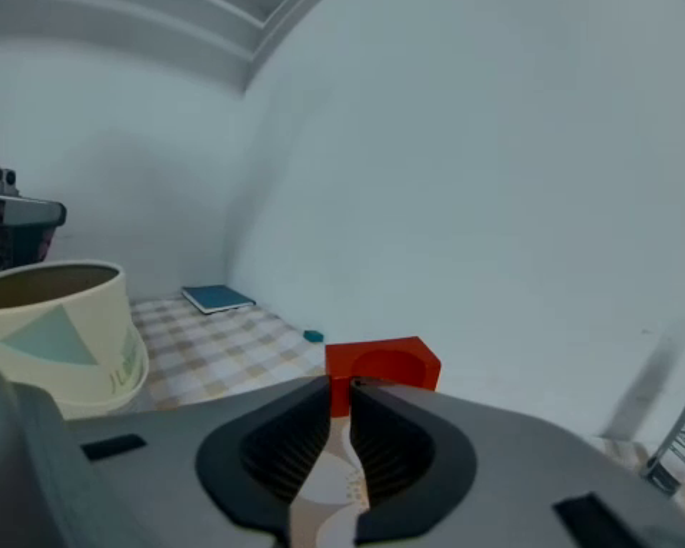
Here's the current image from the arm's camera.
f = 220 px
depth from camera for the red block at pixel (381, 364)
5 in

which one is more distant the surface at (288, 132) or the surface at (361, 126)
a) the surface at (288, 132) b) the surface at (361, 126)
a)

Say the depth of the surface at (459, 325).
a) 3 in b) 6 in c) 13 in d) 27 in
c)

